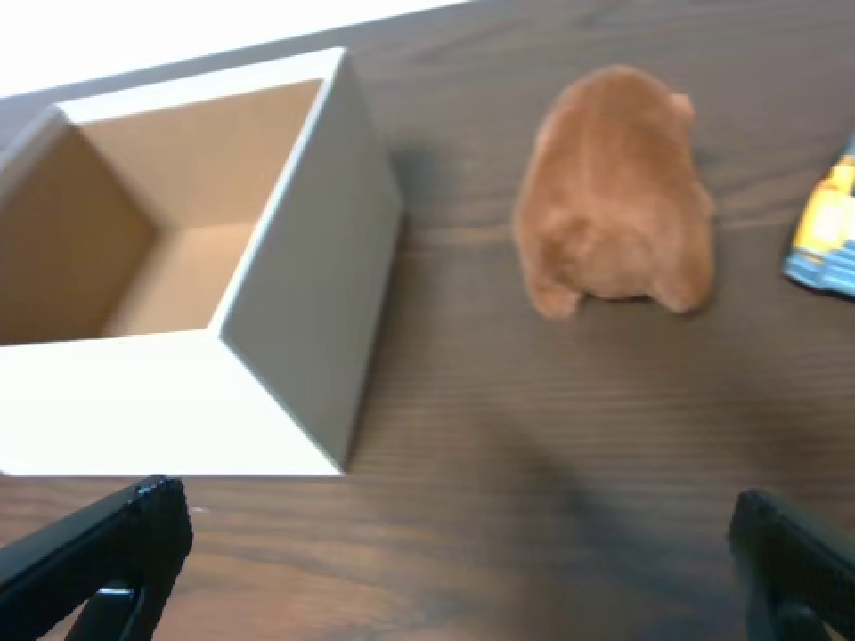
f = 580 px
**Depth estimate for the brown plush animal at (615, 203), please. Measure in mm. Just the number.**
226

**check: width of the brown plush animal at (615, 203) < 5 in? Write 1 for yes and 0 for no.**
1

